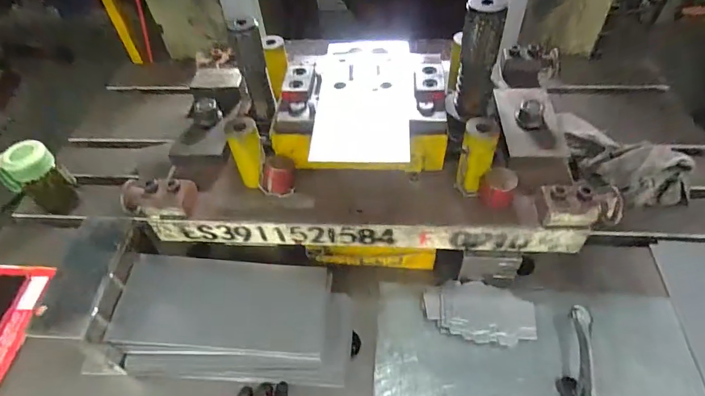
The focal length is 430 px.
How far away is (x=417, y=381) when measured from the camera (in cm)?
54.0

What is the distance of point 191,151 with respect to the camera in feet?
2.050

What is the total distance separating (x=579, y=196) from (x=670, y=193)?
0.302 meters

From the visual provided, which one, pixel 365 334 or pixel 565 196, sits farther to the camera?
pixel 365 334

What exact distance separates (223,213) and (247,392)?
0.767 ft

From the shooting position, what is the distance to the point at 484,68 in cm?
54.3

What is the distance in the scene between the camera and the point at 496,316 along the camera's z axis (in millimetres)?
560

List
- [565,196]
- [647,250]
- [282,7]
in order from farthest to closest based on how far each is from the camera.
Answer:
[282,7]
[647,250]
[565,196]

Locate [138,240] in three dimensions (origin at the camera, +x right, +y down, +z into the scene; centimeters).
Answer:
(-29.1, 5.8, 57.8)

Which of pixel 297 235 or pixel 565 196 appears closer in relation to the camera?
pixel 565 196

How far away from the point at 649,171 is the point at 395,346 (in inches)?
19.19

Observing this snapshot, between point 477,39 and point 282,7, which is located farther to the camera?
point 282,7

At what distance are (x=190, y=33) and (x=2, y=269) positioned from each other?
2.060ft

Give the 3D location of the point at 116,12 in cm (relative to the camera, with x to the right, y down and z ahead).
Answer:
(-63.2, -49.7, 113.7)

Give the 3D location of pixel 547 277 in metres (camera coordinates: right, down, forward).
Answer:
(0.288, 0.118, 0.629)

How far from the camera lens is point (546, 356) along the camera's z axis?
1.789ft

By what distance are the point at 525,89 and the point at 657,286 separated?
1.168 ft

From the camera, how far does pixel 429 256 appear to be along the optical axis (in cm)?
60.8

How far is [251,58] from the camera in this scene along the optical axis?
564mm

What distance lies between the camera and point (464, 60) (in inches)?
21.46

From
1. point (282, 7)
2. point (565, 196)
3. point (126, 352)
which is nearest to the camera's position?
point (565, 196)

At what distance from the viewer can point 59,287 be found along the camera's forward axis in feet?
1.677

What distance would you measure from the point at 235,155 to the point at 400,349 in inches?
13.30
